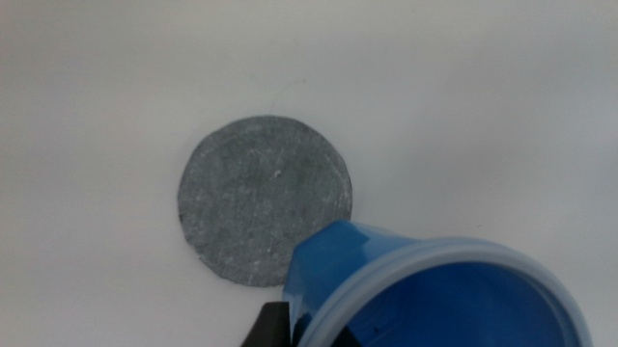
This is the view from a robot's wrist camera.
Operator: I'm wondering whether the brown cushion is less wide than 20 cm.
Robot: This photo doesn't show any brown cushion.
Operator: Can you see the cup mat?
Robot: yes
